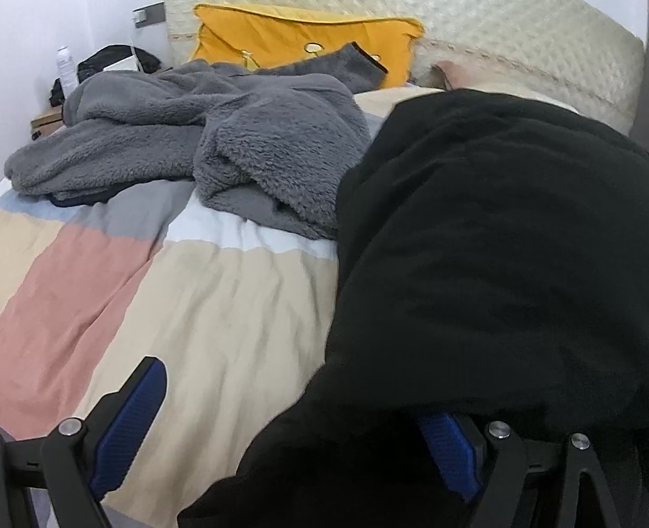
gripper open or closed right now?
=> open, jaws wide apart
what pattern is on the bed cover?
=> large multicoloured colour blocks
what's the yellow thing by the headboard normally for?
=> It's a pillow, used for resting your head on.
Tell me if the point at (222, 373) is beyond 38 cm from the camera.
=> no
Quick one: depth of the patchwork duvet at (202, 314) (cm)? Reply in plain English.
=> Maybe 23.9 cm.
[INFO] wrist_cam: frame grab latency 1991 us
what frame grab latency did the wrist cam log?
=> The logged frame grab latency was 1991 us.
